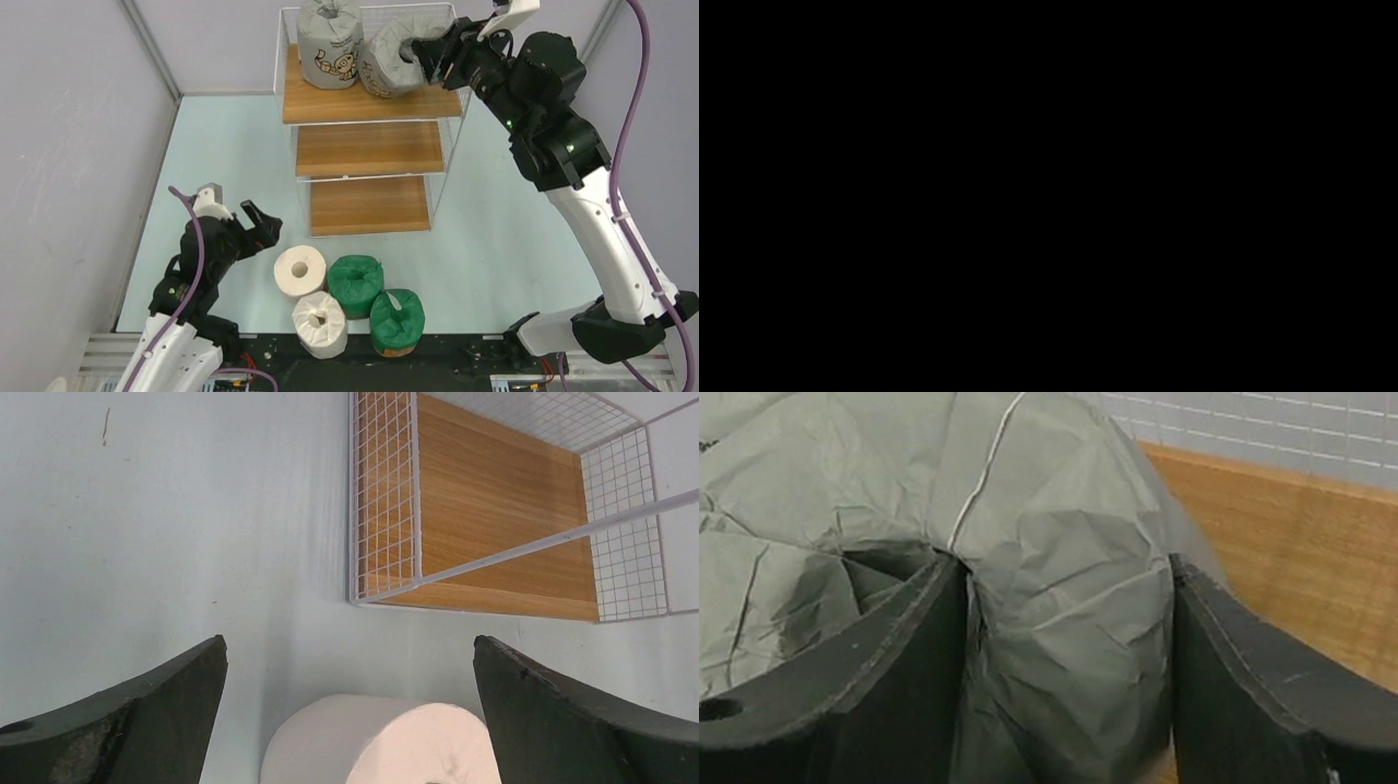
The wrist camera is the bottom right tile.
How far does the grey roll @ (1039, 513) lie from the point of view of this shot? -> 0.123 m
How far to the left or right of where the gripper is pointing is the grey roll @ (1039, 513)? -> Left: 0.003 m
